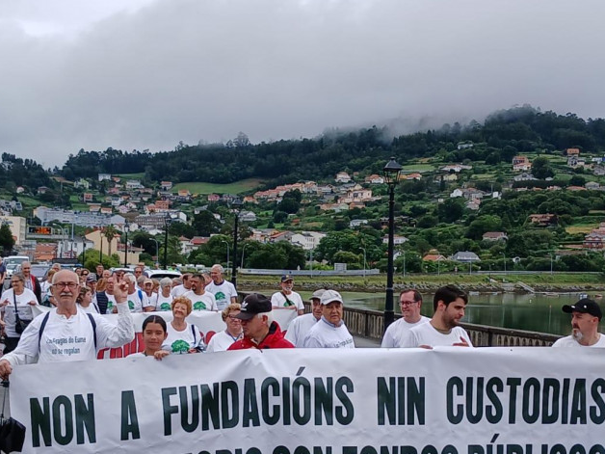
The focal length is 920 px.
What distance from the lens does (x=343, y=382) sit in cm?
643

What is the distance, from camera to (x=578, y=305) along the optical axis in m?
7.22

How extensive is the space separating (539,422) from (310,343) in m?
2.11

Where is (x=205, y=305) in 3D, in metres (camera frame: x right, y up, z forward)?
(-1.45, -1.17, 13.64)

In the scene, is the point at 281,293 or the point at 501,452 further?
the point at 281,293

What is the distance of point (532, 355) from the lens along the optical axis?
6.90 m

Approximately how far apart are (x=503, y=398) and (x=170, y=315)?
21.0 ft

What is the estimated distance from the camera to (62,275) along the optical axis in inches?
265

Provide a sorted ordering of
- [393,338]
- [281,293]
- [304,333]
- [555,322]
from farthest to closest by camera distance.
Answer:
[555,322] > [281,293] > [304,333] > [393,338]

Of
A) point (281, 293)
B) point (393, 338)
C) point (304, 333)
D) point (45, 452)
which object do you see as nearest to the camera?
point (45, 452)

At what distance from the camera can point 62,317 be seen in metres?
6.81

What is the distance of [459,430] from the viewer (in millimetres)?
6550

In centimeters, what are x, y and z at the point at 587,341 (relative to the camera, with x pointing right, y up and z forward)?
(217, -87, 712)

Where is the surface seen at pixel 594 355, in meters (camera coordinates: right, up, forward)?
(2.18, -0.96, 6.98)

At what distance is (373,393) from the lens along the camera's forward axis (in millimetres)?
6474

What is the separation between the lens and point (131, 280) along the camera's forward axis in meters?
15.1

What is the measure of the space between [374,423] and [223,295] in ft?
28.6

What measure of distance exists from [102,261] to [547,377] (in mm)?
72327

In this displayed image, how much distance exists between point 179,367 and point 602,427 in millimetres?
3128

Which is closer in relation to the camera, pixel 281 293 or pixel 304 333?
pixel 304 333

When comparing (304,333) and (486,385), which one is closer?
(486,385)

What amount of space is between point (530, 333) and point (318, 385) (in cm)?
1074

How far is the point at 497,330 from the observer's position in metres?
17.8
